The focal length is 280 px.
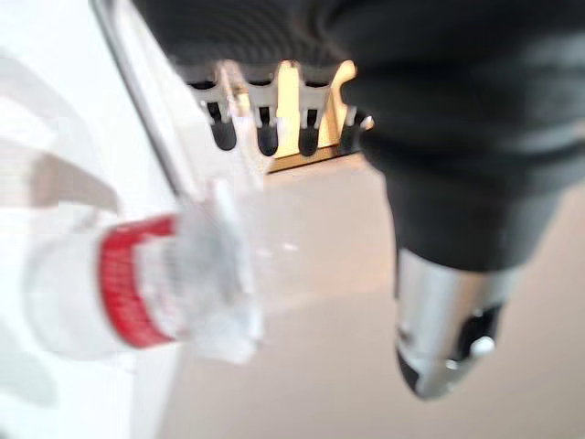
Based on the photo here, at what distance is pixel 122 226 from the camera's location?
0.110m

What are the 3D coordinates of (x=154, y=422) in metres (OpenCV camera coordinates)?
(-0.086, 0.112, 0.171)

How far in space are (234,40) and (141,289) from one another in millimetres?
80

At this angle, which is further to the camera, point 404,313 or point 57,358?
point 57,358

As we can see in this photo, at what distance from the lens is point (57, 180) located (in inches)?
5.11

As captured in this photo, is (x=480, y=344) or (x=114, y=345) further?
(x=114, y=345)

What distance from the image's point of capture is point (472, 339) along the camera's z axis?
0.071 meters

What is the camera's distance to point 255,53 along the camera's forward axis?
7.0 centimetres

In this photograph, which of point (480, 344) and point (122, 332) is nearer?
point (480, 344)

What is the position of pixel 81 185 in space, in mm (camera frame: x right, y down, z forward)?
(-110, -26, 146)

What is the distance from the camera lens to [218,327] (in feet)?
0.335

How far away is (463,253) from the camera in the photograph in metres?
0.059

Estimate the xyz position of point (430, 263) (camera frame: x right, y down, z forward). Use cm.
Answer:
(2.9, 0.6, 6.4)

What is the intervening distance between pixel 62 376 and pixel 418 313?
0.138m

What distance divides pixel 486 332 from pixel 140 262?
104 mm

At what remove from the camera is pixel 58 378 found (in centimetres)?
11.3

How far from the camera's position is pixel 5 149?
10.6cm

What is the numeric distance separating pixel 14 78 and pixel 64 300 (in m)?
0.095

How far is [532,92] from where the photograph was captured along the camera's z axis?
4.3 cm

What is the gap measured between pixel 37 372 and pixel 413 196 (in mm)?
142
